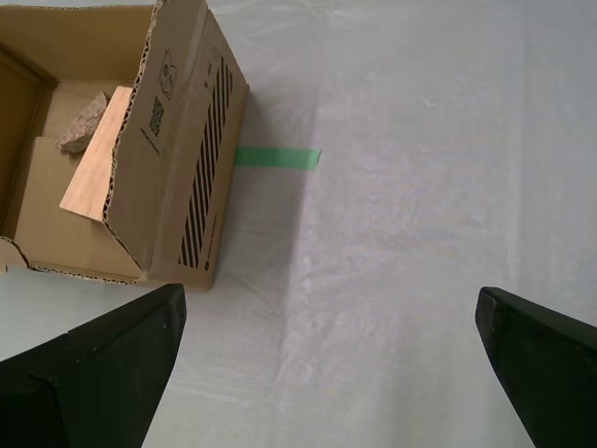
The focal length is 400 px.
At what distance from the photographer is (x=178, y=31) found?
0.750 feet

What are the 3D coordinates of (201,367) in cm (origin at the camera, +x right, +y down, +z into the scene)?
(-8.2, 12.0, 33.1)

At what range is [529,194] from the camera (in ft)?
1.043

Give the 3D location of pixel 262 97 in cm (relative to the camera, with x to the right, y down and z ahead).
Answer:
(-3.4, -12.0, 37.8)

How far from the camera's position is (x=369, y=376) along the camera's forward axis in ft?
1.009

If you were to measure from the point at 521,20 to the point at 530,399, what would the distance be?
0.375 metres

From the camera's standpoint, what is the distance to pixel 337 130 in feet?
1.175

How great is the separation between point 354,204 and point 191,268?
14.3cm

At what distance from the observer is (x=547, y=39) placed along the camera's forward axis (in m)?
0.344

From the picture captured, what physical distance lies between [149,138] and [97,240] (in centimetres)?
20.1

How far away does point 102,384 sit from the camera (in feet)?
0.225

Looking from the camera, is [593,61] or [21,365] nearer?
[21,365]

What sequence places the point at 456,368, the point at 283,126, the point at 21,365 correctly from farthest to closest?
the point at 283,126 > the point at 456,368 > the point at 21,365

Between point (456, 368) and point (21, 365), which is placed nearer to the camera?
point (21, 365)

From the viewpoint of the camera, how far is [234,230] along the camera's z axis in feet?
1.157

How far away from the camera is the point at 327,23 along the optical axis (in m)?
0.384

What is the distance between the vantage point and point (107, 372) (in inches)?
2.74

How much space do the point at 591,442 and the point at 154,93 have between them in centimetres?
21.9

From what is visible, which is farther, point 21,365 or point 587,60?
point 587,60

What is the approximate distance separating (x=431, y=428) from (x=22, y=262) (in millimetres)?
310

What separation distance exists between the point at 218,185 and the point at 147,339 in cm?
25.9

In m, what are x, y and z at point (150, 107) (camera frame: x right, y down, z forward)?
(-0.077, -0.061, 0.207)

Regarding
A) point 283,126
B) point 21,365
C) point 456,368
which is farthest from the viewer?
point 283,126
